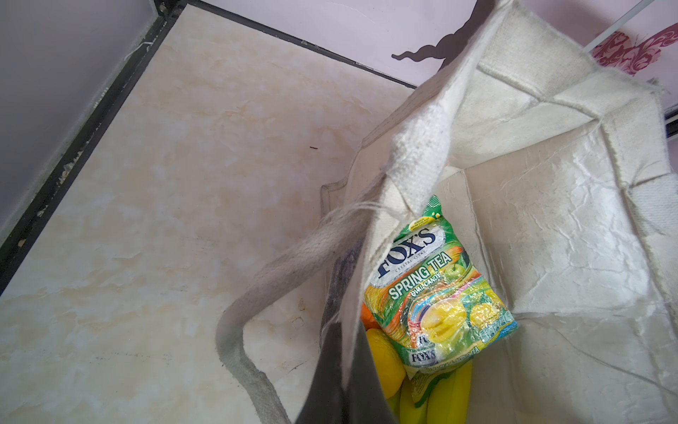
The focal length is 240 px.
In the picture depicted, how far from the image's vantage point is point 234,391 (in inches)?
9.86

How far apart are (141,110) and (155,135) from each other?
45mm

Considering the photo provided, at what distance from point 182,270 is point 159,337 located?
2.53 inches

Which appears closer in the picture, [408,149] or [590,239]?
[408,149]

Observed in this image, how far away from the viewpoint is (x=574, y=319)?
0.22 meters

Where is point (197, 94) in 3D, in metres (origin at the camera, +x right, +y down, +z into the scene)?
(-0.227, -0.158, 0.371)

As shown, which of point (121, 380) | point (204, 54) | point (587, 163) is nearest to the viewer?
point (587, 163)

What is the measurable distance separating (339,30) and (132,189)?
0.46 m

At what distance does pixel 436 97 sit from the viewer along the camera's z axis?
88mm

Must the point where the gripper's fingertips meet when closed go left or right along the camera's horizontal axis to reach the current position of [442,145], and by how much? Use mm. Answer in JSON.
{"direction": "right", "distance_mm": 36}

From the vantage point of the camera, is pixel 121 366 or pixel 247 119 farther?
pixel 247 119

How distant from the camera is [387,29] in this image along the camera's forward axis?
49.1 centimetres

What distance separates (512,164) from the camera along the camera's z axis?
24.0 cm

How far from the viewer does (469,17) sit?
1.530 feet

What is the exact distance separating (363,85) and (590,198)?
414 millimetres

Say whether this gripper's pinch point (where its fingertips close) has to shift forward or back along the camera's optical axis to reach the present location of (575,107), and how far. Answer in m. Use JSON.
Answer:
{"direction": "forward", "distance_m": 0.062}

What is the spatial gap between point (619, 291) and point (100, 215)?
52.0 centimetres

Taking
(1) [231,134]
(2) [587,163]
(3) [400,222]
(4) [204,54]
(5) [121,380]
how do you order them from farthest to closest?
(4) [204,54], (1) [231,134], (5) [121,380], (2) [587,163], (3) [400,222]

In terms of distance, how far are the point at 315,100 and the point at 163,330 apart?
0.39 metres

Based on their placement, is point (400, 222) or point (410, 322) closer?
point (400, 222)

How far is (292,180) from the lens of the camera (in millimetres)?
364

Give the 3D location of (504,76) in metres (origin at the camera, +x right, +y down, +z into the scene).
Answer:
(0.089, -0.064, 0.129)

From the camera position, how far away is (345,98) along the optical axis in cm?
46.7

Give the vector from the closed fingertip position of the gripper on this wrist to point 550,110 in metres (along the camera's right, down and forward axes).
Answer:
(0.139, -0.108, 0.063)

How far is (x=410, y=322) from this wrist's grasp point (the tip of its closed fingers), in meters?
0.16

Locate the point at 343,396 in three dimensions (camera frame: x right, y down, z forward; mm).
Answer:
(0, 49, 64)

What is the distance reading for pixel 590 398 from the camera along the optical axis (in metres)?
0.20
